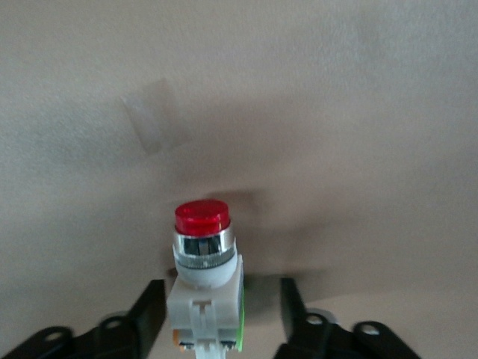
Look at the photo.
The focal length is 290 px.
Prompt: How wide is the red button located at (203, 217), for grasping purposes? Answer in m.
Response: 0.022 m

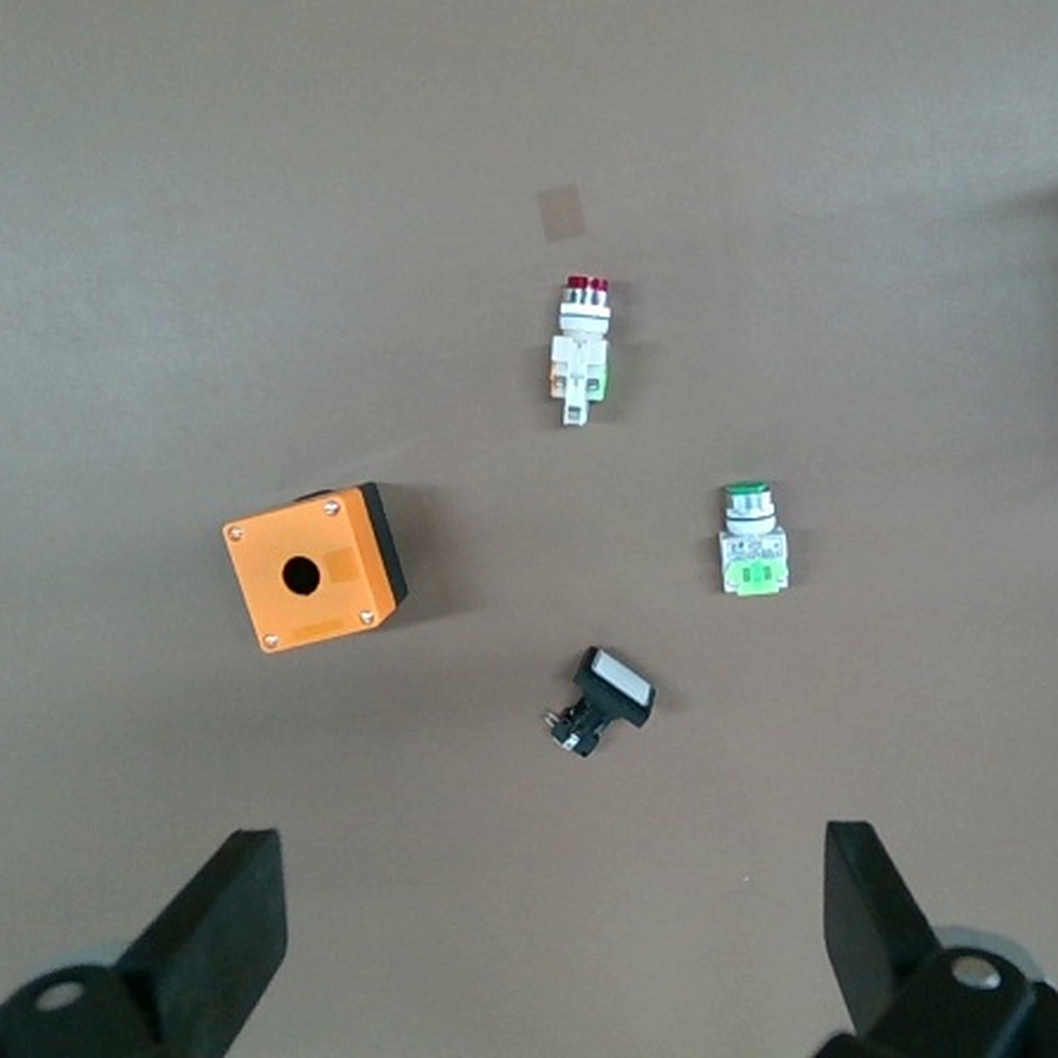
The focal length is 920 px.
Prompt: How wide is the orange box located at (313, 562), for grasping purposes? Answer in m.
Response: 0.088 m

